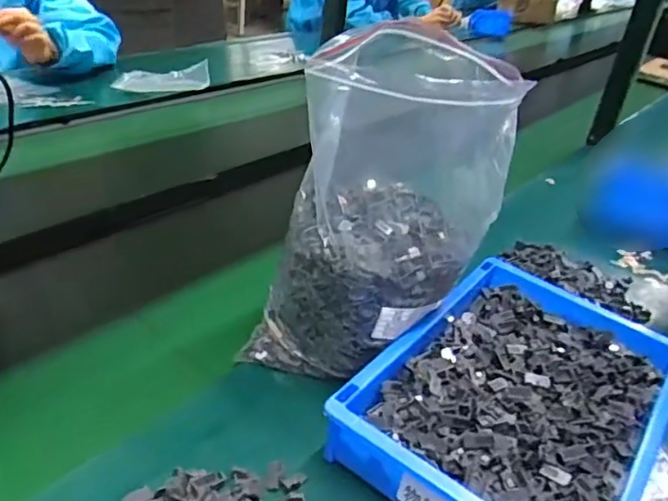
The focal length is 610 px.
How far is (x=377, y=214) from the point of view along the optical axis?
549mm

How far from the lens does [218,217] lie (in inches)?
29.52

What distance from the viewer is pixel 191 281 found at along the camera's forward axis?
0.69 meters

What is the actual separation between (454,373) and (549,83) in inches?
93.79

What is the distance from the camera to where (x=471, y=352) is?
1.859 ft

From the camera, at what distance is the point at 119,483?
0.46m

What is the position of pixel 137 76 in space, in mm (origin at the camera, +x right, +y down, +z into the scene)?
(-436, -385, 1346)

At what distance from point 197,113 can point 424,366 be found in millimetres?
724

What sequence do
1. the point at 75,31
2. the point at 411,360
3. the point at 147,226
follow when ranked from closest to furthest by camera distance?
1. the point at 411,360
2. the point at 147,226
3. the point at 75,31

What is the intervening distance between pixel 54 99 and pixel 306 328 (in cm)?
85.5

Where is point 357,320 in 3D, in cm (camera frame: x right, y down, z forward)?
(1.9, 5.8, 50.6)

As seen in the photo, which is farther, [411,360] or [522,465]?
[411,360]

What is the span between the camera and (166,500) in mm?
425

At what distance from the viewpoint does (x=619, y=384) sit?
1.837 feet

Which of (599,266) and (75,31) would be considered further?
(75,31)

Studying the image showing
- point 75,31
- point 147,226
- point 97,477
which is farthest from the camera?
point 75,31

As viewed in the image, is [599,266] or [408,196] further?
[599,266]

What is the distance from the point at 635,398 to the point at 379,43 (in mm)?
377

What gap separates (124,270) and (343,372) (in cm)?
30.4

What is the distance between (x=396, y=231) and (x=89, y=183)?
2.041ft

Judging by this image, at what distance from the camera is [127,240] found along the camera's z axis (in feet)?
2.40

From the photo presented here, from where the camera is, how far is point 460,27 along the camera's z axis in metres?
2.24

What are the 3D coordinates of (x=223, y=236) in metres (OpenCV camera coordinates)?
(-0.130, -0.016, 0.721)
